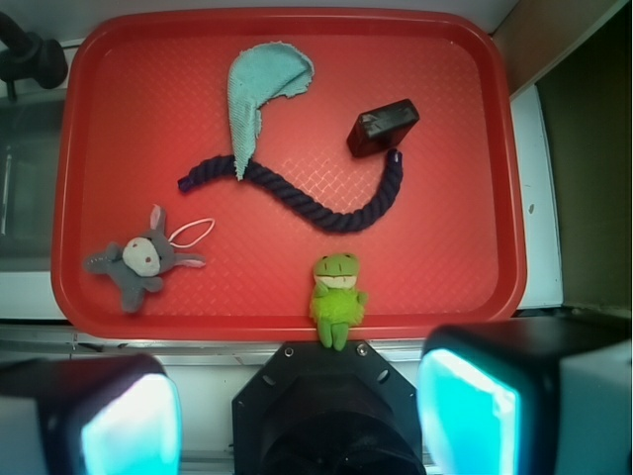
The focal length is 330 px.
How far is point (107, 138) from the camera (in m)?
0.295
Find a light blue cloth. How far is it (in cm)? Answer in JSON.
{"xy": [258, 93], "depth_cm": 30.0}
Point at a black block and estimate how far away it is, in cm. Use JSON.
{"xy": [382, 127], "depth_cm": 27.2}
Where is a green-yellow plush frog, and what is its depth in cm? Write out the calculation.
Position in the image: (336, 296)
Edges: (339, 253), (339, 350)
Size in the image = 350 - 253 = 97 px
Real size ≈ 7.7 cm
Distance = focal length · real size / size in the image = 330 · 7.7 / 97 = 26.2 cm
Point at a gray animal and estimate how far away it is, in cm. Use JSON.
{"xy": [138, 263], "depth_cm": 24.1}
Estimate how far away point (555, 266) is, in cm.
31.1
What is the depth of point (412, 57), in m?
0.320
